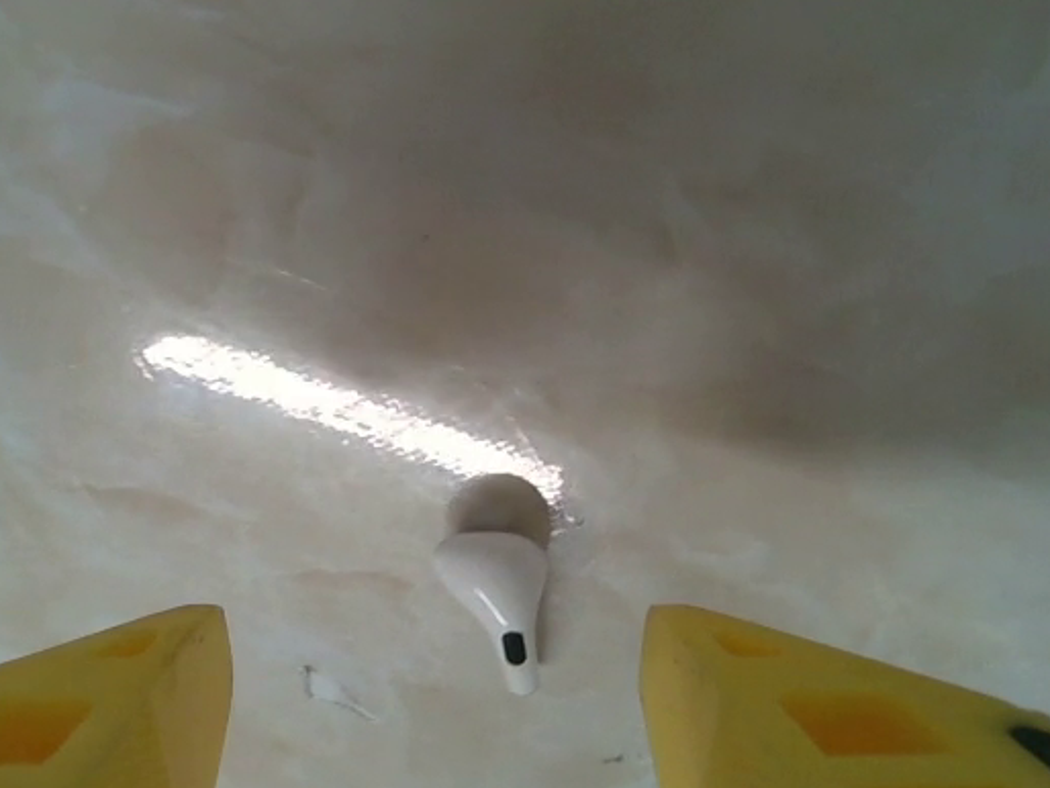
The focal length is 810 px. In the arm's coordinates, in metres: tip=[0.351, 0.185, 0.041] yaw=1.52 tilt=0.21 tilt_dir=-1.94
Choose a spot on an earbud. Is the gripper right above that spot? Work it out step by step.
Earbud: at (495, 588)
Spot straight below the gripper: (476, 497)
Error right in the image ≈ 0.004 m
Error up in the image ≈ -0.008 m
Image right, in the arm's axes = (cos(yaw), sin(yaw)) = (cos(1.52), sin(1.52)) = (0.051, 0.999)
Image up, in the arm's axes = (-sin(yaw), cos(yaw)) = (-0.999, 0.051)
Move = error right * image right + error up * image up = 0.004 * (0.051, 0.999) + (-0.008) * (-0.999, 0.051) = (0.008, 0.004) m
Goal = tip + move = (0.351, 0.185) + (0.008, 0.004) = (0.359, 0.189) m
Length of the move = sqrt(0.008^2 + 0.004^2) = 0.009 m
Lined up (within 0.02 m)? 0.009 < 0.02, so yes
